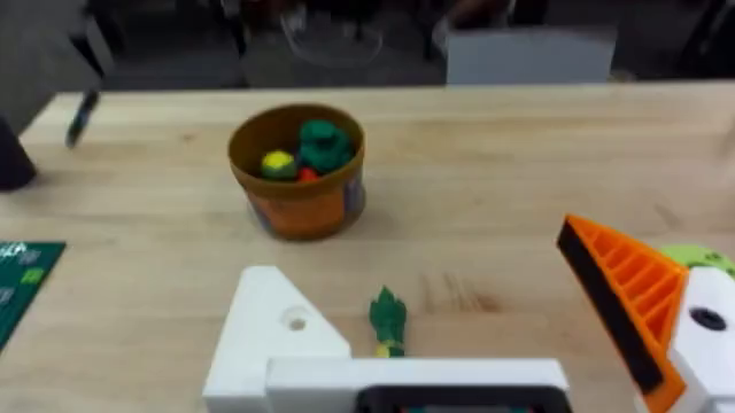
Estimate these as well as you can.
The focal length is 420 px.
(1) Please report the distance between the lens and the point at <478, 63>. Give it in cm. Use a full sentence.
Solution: The estimated depth of the point at <478, 63> from the camera is 153.4 centimeters.
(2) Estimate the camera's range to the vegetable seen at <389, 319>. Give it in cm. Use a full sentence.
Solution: The range from the camera to the vegetable seen at <389, 319> is 37.9 centimeters.
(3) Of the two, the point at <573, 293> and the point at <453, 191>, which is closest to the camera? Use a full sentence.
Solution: The point at <573, 293> and the point at <453, 191> differ in depth, and the closer of them is the point at <573, 293>.
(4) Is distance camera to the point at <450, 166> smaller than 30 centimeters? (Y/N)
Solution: N
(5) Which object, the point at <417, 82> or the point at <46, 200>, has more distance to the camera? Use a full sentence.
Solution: Given the point at <417, 82> and the point at <46, 200>, the farther one from the lens is the point at <417, 82>.
